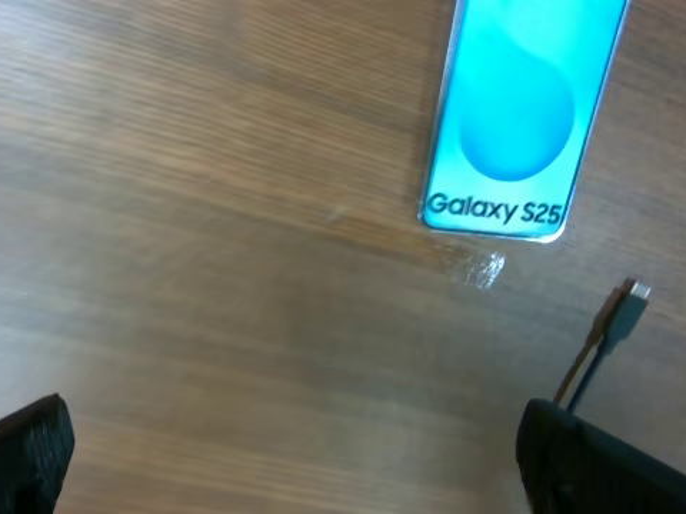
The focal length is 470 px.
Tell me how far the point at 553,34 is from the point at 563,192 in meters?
0.066

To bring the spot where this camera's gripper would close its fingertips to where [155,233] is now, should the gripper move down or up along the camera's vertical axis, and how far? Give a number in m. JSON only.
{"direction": "up", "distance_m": 0.044}

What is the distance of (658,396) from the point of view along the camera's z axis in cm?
27.9

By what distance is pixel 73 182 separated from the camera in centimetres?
18.3

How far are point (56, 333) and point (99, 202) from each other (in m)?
0.067

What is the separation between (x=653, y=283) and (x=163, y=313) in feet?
0.815

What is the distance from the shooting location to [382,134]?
203 millimetres

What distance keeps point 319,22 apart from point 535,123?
0.100 metres

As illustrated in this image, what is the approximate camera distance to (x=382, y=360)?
238 mm

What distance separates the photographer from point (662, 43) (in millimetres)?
214

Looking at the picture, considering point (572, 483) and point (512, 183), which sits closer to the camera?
point (572, 483)

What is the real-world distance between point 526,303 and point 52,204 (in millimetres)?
227

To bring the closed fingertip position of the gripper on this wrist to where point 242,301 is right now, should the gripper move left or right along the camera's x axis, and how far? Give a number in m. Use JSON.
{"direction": "left", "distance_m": 0.038}

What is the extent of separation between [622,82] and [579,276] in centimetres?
9.2

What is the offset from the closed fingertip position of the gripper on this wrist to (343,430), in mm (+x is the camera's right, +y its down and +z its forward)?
(9, 59, 153)

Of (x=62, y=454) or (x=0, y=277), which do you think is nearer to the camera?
(x=62, y=454)

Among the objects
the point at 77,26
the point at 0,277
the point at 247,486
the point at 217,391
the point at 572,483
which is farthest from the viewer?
the point at 247,486

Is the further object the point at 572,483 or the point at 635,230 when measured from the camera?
the point at 635,230

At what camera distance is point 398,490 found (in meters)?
0.267

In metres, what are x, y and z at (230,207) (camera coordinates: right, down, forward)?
(-0.049, -0.022, 0.200)

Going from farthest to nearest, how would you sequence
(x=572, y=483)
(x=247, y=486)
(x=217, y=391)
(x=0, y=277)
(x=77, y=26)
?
(x=247, y=486), (x=217, y=391), (x=0, y=277), (x=77, y=26), (x=572, y=483)

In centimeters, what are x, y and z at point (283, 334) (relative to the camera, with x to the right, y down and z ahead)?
(-2.9, 3.8, 22.3)

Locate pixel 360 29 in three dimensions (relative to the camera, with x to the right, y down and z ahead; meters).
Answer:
(0.007, -0.092, 0.188)

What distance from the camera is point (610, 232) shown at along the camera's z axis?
23.9 centimetres

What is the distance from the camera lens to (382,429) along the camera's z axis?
0.251 m

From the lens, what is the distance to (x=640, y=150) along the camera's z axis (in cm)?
22.8

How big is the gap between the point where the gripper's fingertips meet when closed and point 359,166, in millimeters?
134
